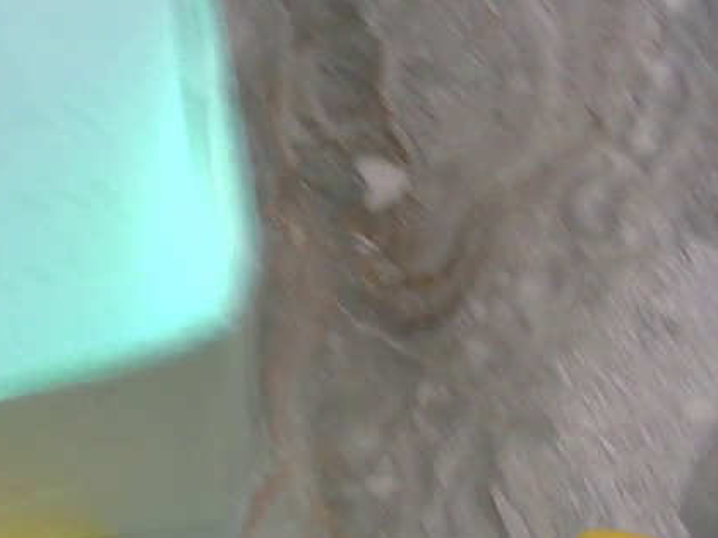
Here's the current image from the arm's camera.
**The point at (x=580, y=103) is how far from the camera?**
It's roughly 26.8cm from the lens.

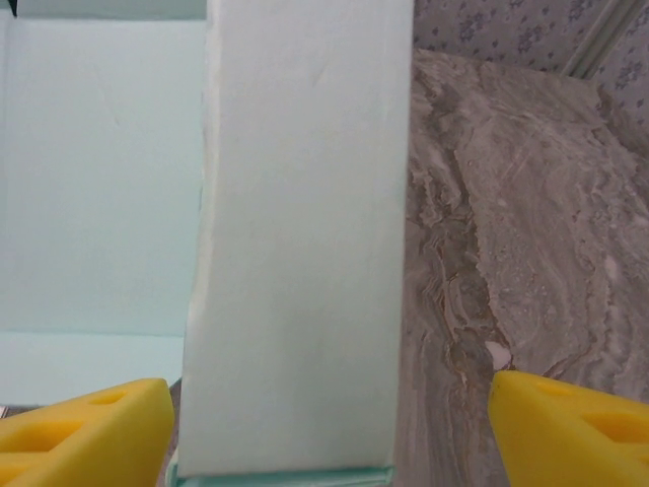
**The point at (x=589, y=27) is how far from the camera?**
It's roughly 68.0cm from the lens.

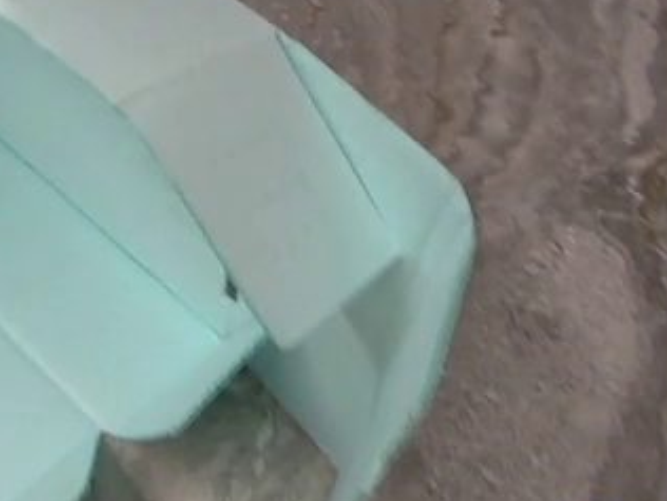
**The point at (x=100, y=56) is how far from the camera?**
It's roughly 12.6cm from the lens.

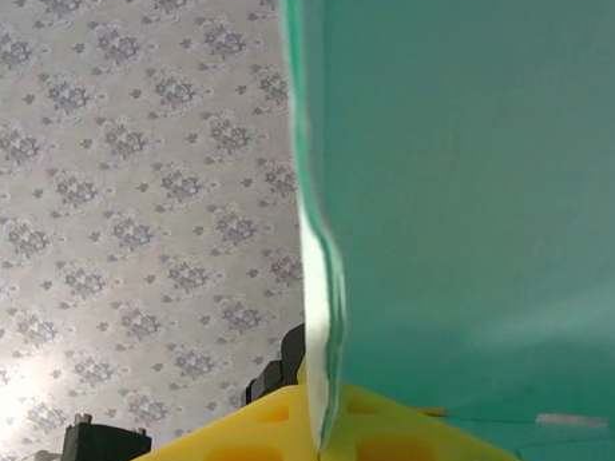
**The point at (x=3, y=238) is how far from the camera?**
It's roughly 64.8cm from the lens.

